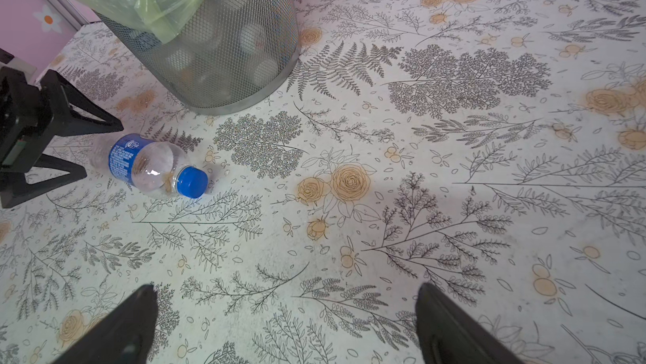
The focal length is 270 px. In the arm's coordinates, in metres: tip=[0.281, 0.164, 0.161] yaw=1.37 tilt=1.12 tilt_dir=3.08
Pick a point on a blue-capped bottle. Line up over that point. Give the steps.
Blue-capped bottle: at (152, 167)
Spot straight below the gripper: (335, 331)
Offset right in the picture ~ -0.179 m
Offset up in the picture ~ 0.143 m
Picture right, in the arm's axes = (cos(yaw), sin(yaw)) = (cos(1.37), sin(1.37)) = (0.199, 0.980)
Picture up, in the arm's axes = (-sin(yaw), cos(yaw)) = (-0.980, 0.199)
Move = offset right * picture right + offset up * picture up = -0.179 * (0.199, 0.980) + 0.143 * (-0.980, 0.199) = (-0.176, -0.147) m
Goal = tip + move = (0.281, 0.164) + (-0.176, -0.147) = (0.105, 0.017) m
Distance to move = sqrt((-0.176)**2 + (-0.147)**2) = 0.229 m
Lined up to begin with (within 0.02 m)? 0.229 >= 0.02, so no
